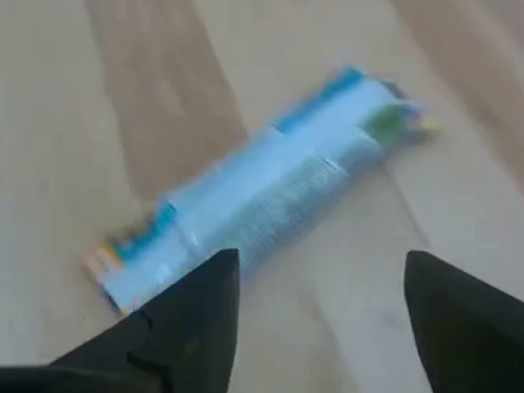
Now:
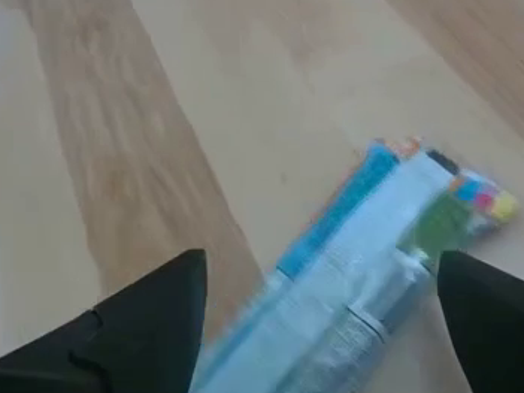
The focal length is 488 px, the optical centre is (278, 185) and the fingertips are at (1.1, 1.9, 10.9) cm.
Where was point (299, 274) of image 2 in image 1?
[288, 130]
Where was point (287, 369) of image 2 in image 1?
[275, 183]
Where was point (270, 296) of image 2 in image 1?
[266, 139]
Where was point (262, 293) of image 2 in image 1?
[260, 137]
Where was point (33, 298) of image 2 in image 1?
[55, 130]
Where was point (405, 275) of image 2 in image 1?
[361, 145]
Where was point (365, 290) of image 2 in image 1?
[333, 149]
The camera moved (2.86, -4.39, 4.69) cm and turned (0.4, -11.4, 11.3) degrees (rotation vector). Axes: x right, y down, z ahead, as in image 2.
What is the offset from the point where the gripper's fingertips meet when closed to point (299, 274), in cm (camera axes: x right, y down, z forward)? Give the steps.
Same point in image 1: (288, 130)
Lens distortion: small
Corrected for the turn = (288, 130) rotated by (-0.4, 11.4, -11.3) degrees = (375, 122)
Disparity in y = 122 - 274 = -152 px
Pixels from centre = 122 - 185 = -63 px
Depth = (focal length * move down - pixels from centre * move ahead) / disparity = (488 * (-4.39) - (-63) * 4.69) / (-152) = (-2142.32 - (-295.47)) / (-152) = -1846.85 / (-152) = 12.2 cm
Right of the camera = (x - centre x) * depth / focal length = (299 - 278) * 12.2 / 488 = 0.5 cm
Down from the camera = (y - centre y) * depth / focal length = (274 - 185) * 12.2 / 488 = 2.2 cm
From the fingertips = (right, down, depth) - fingertips = (0.5, 2.2, 12.2) - (1.1, 1.9, 10.9) = (-0.6, 0.3, 1.3) cm
Would closing now pinch that exact spot? maybe
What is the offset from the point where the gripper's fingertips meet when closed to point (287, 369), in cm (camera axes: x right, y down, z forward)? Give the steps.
Same point in image 1: (275, 183)
Lens distortion: small
Corrected for the turn = (275, 183) rotated by (-0.4, 11.4, -11.3) degrees = (373, 177)
Disparity in y = 177 - 369 = -192 px
Pixels from centre = 177 - 185 = -8 px
Depth = (focal length * move down - pixels from centre * move ahead) / disparity = (488 * (-4.39) - (-8) * 4.69) / (-192) = (-2142.32 - (-37.52)) / (-192) = -2104.8 / (-192) = 11.0 cm
Right of the camera = (x - centre x) * depth / focal length = (287 - 278) * 11.0 / 488 = 0.2 cm
Down from the camera = (y - centre y) * depth / focal length = (369 - 185) * 11.0 / 488 = 4.1 cm
From the fingertips = (right, down, depth) - fingertips = (0.2, 4.1, 11.0) - (1.1, 1.9, 10.9) = (-0.9, 2.2, 0.1) cm
Would closing now pinch that exact spot? no
